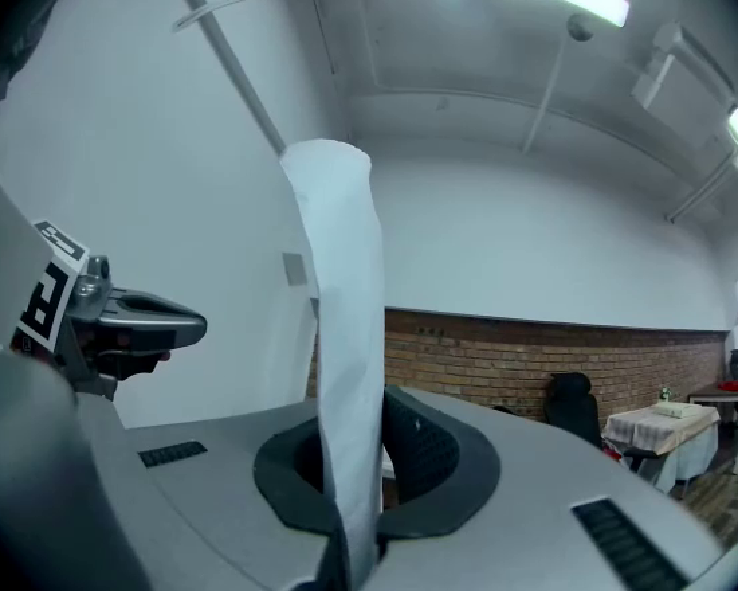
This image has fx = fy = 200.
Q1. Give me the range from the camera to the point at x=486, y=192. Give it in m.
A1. 1.31

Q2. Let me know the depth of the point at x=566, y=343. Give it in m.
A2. 1.02

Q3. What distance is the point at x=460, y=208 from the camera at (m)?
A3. 1.31

